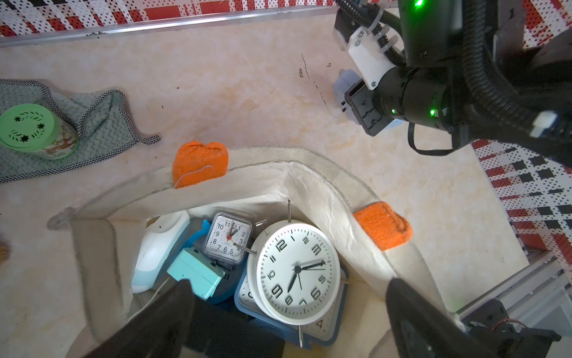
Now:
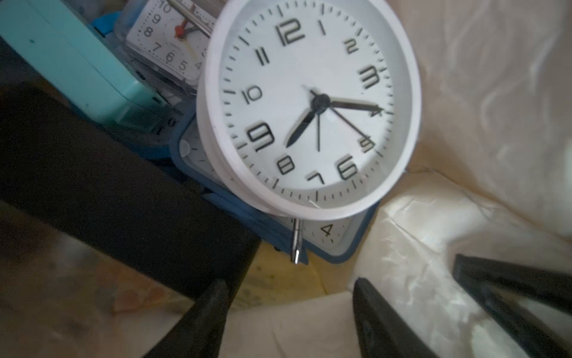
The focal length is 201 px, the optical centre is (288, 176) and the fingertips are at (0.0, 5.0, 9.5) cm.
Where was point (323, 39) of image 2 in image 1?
[294, 242]
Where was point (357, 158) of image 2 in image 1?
[319, 287]
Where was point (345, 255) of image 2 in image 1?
[332, 338]
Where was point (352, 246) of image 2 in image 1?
[335, 331]
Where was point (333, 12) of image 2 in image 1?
[296, 230]
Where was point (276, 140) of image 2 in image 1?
[283, 290]
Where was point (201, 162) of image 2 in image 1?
[248, 302]
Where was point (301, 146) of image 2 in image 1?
[294, 289]
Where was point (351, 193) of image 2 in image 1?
[320, 305]
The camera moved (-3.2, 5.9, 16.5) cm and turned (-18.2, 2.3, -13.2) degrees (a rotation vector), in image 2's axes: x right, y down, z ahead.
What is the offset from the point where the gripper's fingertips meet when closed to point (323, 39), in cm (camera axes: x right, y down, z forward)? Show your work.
In image 1: (294, 242)
Lens distortion: small, but non-square pixels can throw off triangulation
Depth by eye: about 9.7 cm
Right of the camera: about 1.7 cm
Down from the camera: about -6.2 cm
From the fingertips = (right, down, depth) - fingertips = (1.7, -6.2, 9.7) - (0.0, 5.0, 9.5) = (1.7, -11.2, 0.2) cm
Between the fingers? no
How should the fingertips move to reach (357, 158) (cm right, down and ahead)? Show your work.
In image 1: (319, 287)
Lens distortion: small
Without the rotation = (319, 287) rotated by (18.2, -2.3, 13.2) degrees = (291, 217)
Shift in x = 291 - 357 = -66 px
Pixels from centre = 291 - 288 = 3 px
Depth = (focal length * move right - pixels from centre * move ahead) / shift = (201 * (-3.2) - 3 * 16.5) / (-66) = (-643.2 - 49.5) / (-66) = -692.7 / (-66) = 10.5 cm
Right of the camera = (x - centre x) * depth / focal length = (357 - 288) * 10.5 / 201 = 3.6 cm
Down from the camera = (y - centre y) * depth / focal length = (158 - 176) * 10.5 / 201 = -0.9 cm
From the fingertips = (right, down, depth) - fingertips = (3.6, -0.9, 10.5) - (0.0, 5.0, 9.5) = (3.6, -5.9, 1.0) cm
Between the fingers? no
